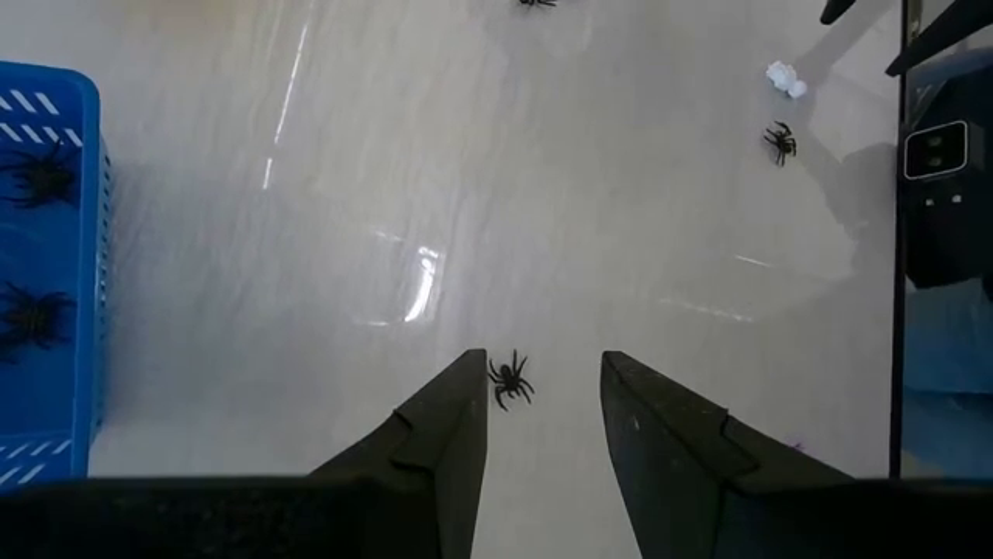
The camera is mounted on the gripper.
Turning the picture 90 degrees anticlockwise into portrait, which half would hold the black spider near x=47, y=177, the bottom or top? bottom
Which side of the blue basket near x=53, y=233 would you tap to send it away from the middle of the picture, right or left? right
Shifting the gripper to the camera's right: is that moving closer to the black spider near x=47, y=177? no
